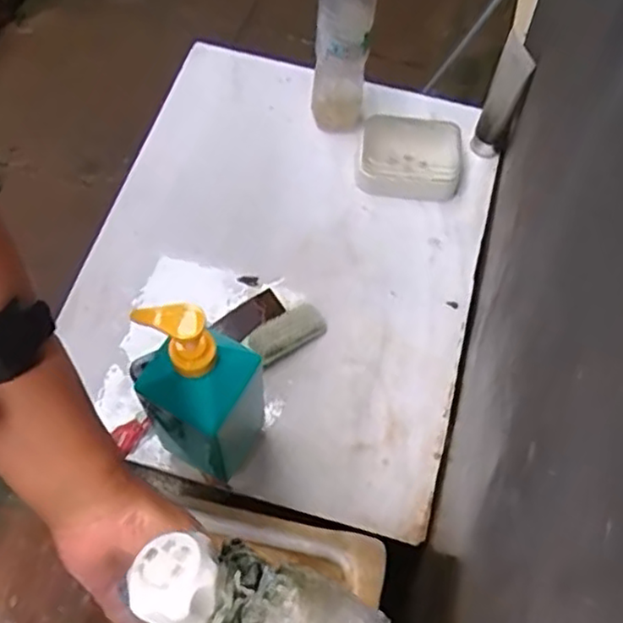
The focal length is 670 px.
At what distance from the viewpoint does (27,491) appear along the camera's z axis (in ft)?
1.285

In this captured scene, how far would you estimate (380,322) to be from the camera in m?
0.784

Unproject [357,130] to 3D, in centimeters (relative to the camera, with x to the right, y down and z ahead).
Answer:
(6.0, -23.3, 89.1)

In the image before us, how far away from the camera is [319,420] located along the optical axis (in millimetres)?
721

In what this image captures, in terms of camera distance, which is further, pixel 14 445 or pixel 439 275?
pixel 439 275

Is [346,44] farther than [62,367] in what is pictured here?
Yes

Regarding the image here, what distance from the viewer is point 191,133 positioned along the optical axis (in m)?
0.949

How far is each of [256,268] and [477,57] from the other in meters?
0.990

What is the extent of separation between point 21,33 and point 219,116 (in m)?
0.851

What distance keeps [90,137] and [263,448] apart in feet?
3.182

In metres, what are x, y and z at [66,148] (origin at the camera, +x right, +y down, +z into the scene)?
(-0.508, -0.337, 1.417)

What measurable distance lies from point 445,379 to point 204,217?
0.366 metres

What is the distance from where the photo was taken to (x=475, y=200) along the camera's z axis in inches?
34.04

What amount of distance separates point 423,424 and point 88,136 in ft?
3.374

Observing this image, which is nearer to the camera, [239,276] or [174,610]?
[174,610]

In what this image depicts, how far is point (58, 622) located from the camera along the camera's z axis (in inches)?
21.50

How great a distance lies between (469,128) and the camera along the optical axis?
0.921 m

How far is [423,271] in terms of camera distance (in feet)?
2.690

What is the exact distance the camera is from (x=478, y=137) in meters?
0.908

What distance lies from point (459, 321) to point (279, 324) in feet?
0.705

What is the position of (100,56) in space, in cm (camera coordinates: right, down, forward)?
(-45.8, -55.2, 149.5)

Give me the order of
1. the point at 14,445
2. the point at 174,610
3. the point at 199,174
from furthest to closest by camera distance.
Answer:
1. the point at 199,174
2. the point at 14,445
3. the point at 174,610

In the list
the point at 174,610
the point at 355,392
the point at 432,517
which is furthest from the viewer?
the point at 355,392
